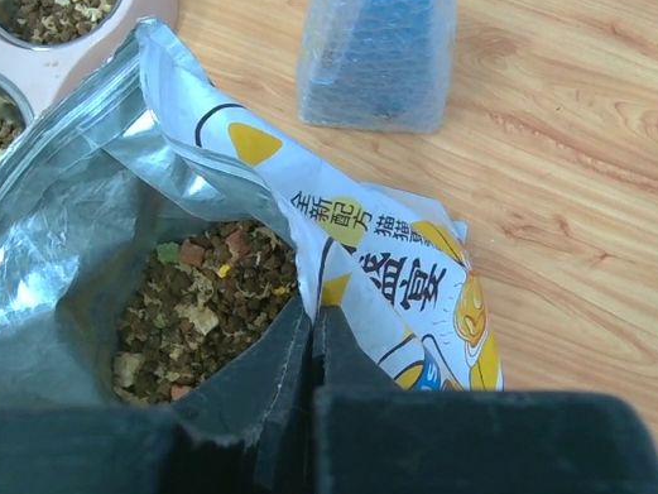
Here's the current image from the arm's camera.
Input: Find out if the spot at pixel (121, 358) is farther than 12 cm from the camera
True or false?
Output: True
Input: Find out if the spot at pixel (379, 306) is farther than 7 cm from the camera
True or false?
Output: True
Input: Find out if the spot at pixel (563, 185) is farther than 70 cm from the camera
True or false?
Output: False
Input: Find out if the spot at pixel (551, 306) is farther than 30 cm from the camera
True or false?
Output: True
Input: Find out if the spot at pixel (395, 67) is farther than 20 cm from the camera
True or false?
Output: True
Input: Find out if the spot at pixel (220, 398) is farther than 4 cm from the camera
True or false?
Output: True
